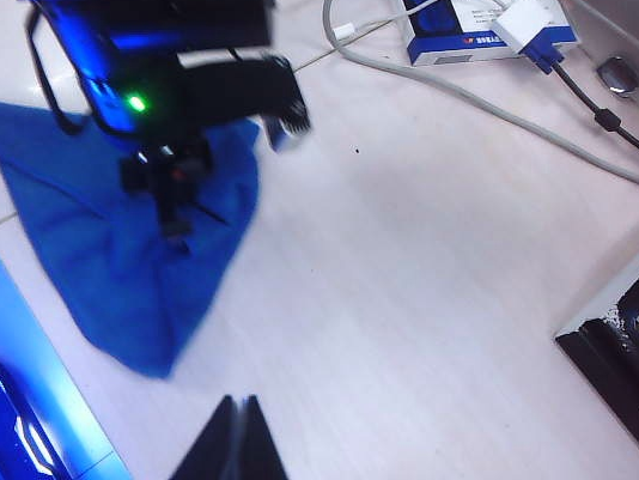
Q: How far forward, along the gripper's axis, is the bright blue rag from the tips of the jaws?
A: 9.1 in
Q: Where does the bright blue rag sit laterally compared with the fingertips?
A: 4.1 in to the left
